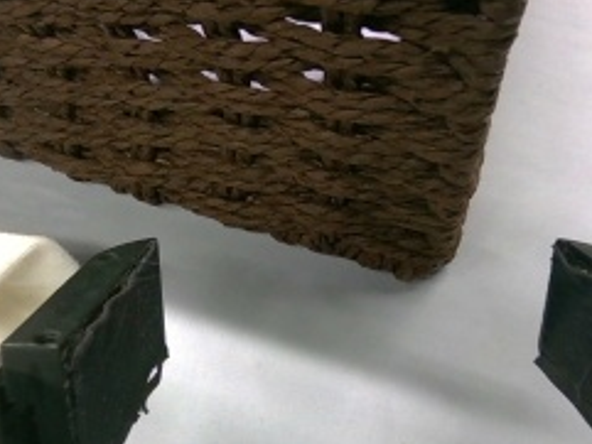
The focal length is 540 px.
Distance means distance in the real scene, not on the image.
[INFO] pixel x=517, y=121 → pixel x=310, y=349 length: 11 cm
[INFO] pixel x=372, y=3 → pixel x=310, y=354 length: 8 cm
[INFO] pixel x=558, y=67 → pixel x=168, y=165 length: 15 cm
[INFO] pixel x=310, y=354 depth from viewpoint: 13 cm
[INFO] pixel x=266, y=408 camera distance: 12 cm
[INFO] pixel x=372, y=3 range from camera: 9 cm
